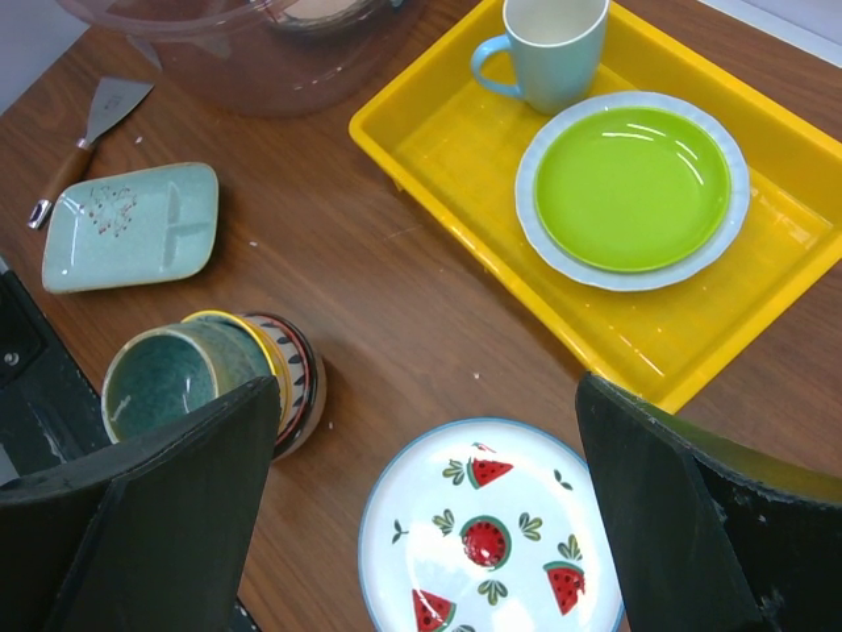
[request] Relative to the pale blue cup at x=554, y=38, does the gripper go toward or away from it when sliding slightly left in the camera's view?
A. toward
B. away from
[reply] B
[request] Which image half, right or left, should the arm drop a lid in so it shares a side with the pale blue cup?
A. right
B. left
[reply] A
